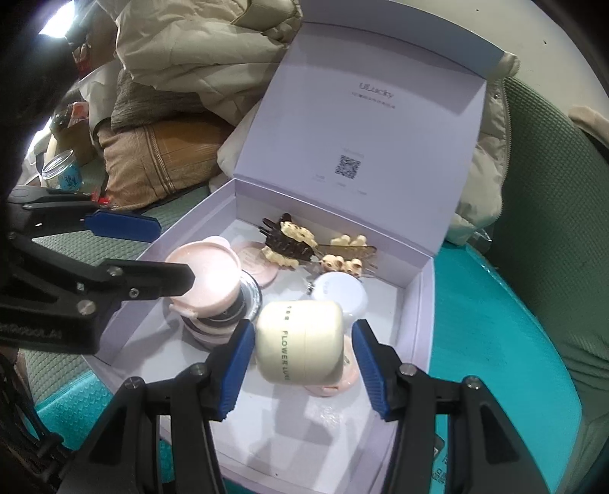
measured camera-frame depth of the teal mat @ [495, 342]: 206 mm
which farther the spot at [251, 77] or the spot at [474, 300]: The spot at [474, 300]
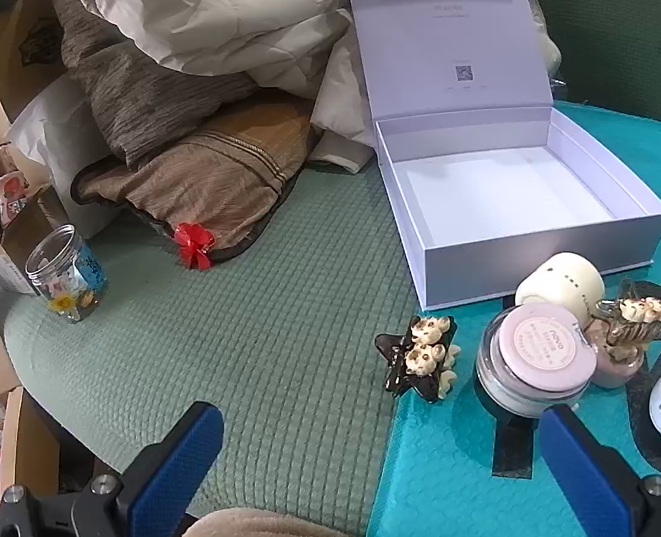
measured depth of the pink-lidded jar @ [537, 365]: 161 mm
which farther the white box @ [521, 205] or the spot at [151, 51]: The white box @ [521, 205]
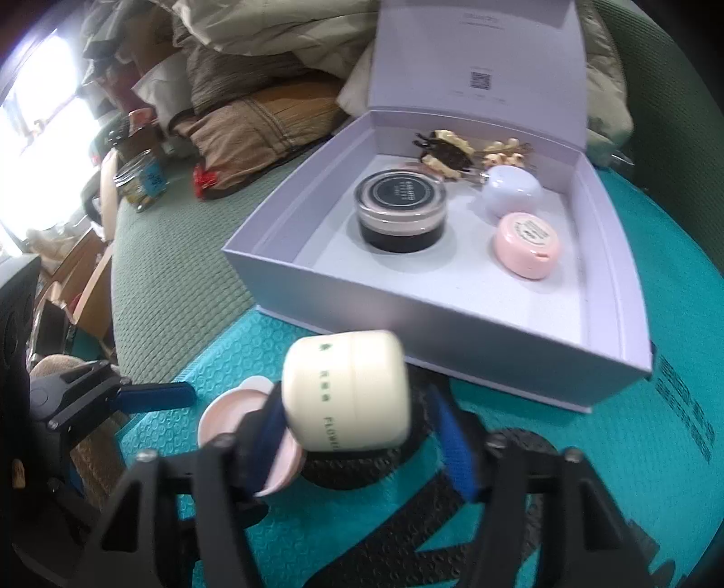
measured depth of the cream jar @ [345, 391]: 93 mm
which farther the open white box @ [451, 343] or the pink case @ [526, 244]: The pink case
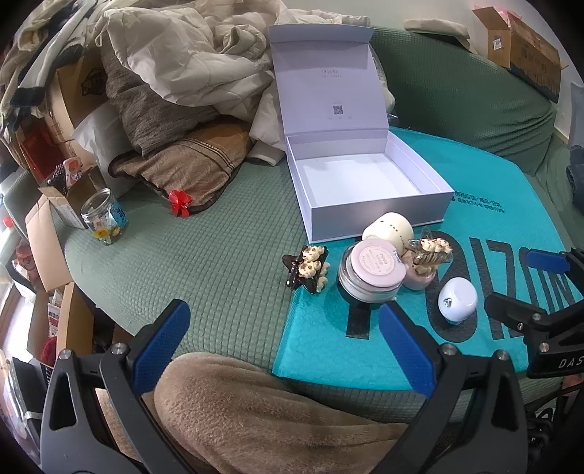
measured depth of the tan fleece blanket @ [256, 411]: 137 mm
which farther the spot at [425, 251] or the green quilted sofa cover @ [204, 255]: The green quilted sofa cover @ [204, 255]
